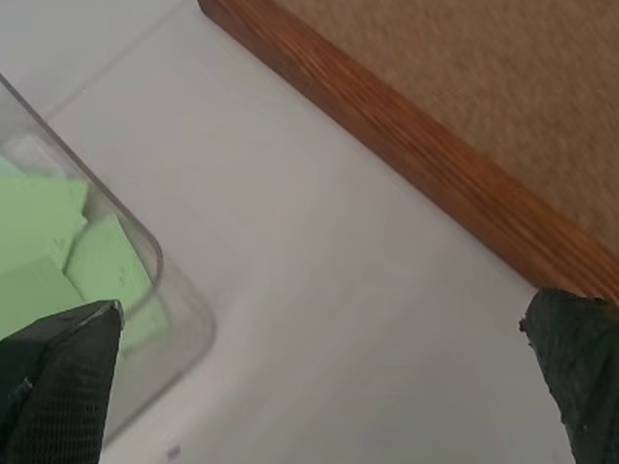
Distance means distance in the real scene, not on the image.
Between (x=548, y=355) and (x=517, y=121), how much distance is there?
13.2 cm

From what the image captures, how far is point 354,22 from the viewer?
244mm

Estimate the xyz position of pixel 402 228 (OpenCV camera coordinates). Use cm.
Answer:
(3.4, -0.1, 22.2)

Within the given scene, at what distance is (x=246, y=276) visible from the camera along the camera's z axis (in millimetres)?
225

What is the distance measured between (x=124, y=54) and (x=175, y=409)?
17.5 cm

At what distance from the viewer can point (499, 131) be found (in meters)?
0.211

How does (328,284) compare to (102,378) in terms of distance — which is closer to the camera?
(102,378)

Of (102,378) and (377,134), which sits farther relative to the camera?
(377,134)

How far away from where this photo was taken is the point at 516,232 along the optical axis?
0.197 meters

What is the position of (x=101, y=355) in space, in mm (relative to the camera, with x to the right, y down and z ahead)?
(-32, 19, 89)

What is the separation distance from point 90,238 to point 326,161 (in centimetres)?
9.9

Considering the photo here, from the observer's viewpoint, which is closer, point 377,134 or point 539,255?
point 539,255

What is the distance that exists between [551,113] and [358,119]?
0.219 ft

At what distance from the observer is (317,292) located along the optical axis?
0.219 m

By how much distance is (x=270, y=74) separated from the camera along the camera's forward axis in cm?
26.7

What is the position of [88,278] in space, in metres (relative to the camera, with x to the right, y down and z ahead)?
(-0.085, 0.018, 0.227)

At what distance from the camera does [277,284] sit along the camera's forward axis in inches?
8.75

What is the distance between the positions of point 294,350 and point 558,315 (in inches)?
4.97

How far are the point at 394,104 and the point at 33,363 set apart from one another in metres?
0.180

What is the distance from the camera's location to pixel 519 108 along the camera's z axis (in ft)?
0.698

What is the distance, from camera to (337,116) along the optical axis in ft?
0.779

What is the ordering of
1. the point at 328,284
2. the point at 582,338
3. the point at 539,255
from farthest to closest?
the point at 328,284
the point at 539,255
the point at 582,338

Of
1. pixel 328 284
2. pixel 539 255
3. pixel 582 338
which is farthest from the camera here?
pixel 328 284
